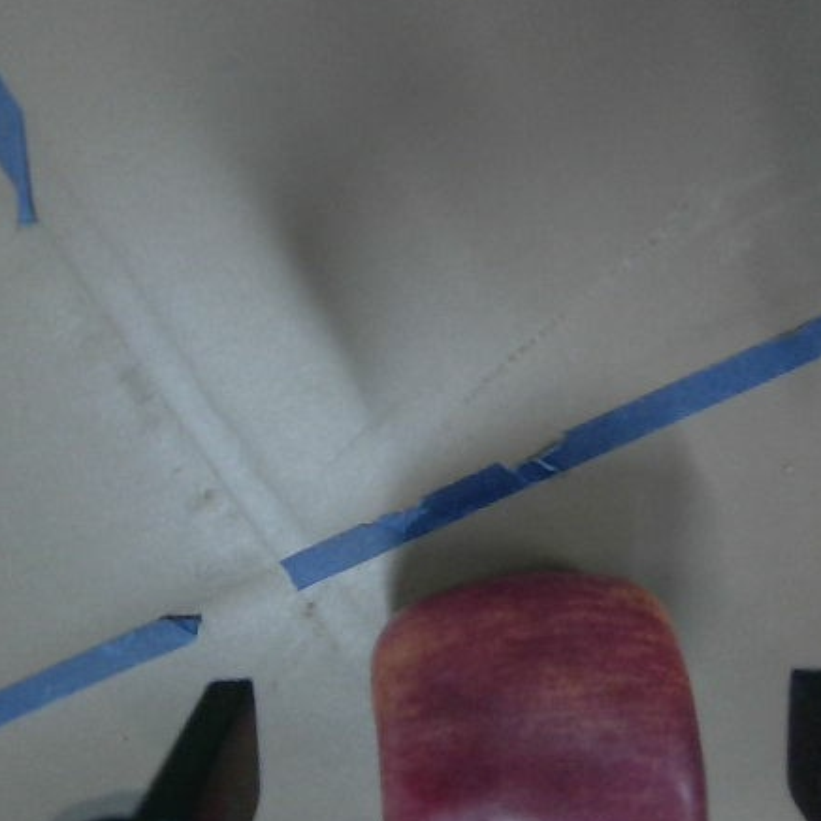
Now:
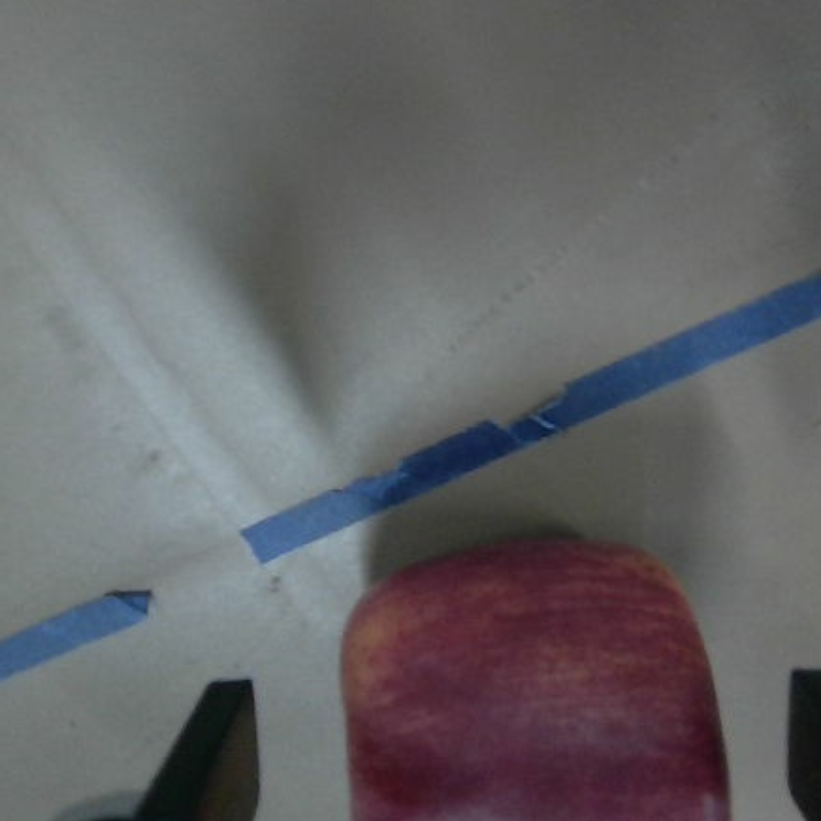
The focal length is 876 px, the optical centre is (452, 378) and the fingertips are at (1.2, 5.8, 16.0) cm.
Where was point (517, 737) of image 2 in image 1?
[524, 744]
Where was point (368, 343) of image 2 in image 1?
[394, 396]
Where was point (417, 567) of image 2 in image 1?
[435, 596]
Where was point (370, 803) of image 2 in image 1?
[399, 800]
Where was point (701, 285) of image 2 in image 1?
[678, 347]
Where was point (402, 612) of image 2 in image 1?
[425, 636]
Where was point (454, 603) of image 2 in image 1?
[470, 628]
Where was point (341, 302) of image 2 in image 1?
[372, 361]
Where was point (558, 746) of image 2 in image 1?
[559, 752]
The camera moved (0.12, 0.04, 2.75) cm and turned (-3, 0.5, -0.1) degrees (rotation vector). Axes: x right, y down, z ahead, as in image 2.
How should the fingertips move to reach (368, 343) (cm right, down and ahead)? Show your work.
Same point in image 1: (394, 396)
Lens distortion: small
Corrected for the turn = (394, 396) rotated by (3, -0.5, 0.1) degrees = (386, 350)
Parallax in x = 386 − 368 = 18 px
Pixels from centre = 386 − 452 = -66 px
Depth = (focal length × move right − pixels from centre × move ahead) / parallax = (876 × 0.12 − (-66) × 2.75) / 18 = (105.12 − (-181.5)) / 18 = 286.62 / 18 = 15.9 cm
Right of the camera = (x − centre x) × depth / focal length = (368 − 452) × 15.9 / 876 = -1.5 cm
Down from the camera = (y − centre y) × depth / focal length = (343 − 378) × 15.9 / 876 = -0.6 cm
From the fingertips = (right, down, depth) − fingertips = (-1.5, -0.6, 15.9) − (1.2, 5.8, 16.0) = (-2.7, -6.4, -0.1) cm
Would the fingertips close on that exact spot? no
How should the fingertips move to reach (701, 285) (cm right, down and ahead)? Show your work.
Same point in image 1: (678, 347)
Lens distortion: small
Corrected for the turn = (678, 347) rotated by (3, -0.5, 0.1) degrees = (671, 301)
Parallax in x = 671 − 701 = -30 px
Pixels from centre = 671 − 452 = 219 px
Depth = (focal length × move right − pixels from centre × move ahead) / parallax = (876 × 0.12 − 219 × 2.75) / (-30) = (105.12 − 602.25) / (-30) = -497.13 / (-30) = 16.6 cm
Right of the camera = (x − centre x) × depth / focal length = (701 − 452) × 16.6 / 876 = 4.7 cm
Down from the camera = (y − centre y) × depth / focal length = (285 − 378) × 16.6 / 876 = -1.8 cm
From the fingertips = (right, down, depth) − fingertips = (4.7, -1.8, 16.6) − (1.2, 5.8, 16.0) = (3.5, -7.6, 0.6) cm
Would the fingertips close on that exact spot? no
